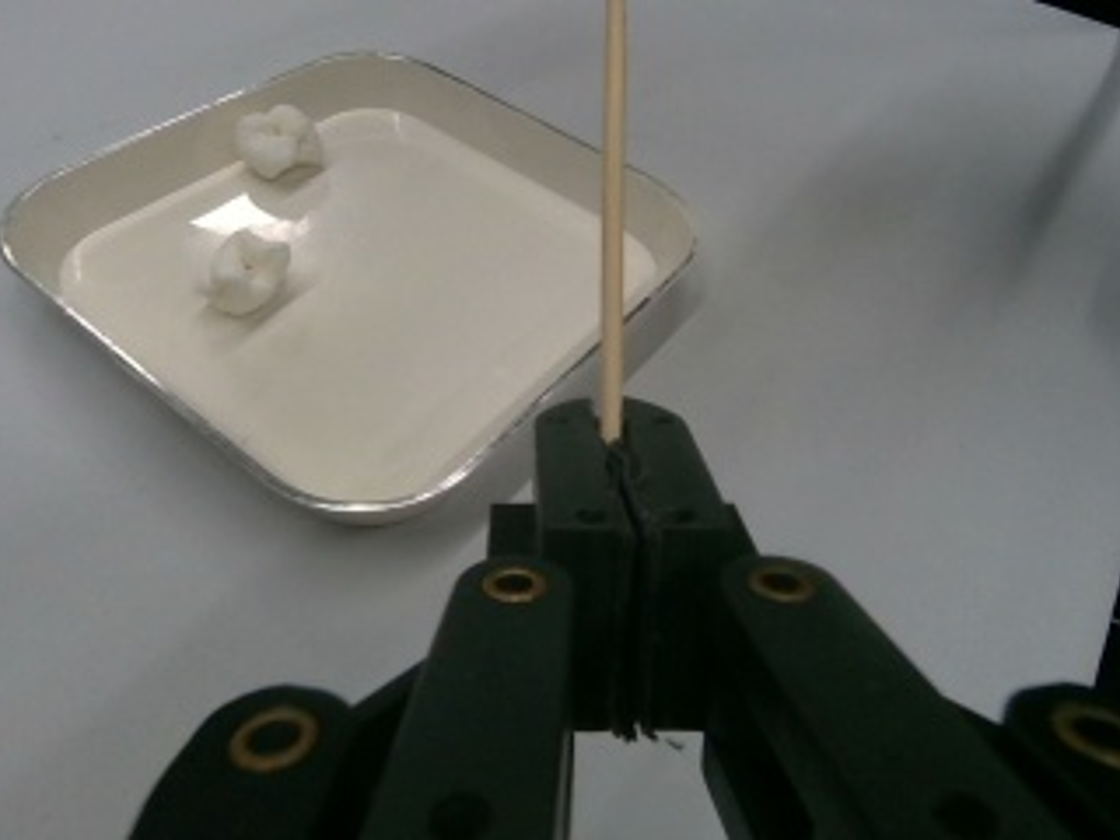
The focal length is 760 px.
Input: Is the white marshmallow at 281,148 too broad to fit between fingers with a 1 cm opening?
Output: Yep.
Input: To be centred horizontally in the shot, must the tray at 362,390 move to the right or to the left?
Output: Right.
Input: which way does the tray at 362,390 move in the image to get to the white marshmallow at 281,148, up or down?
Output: Up.
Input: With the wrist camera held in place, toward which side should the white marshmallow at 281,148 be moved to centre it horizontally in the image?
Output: Right.
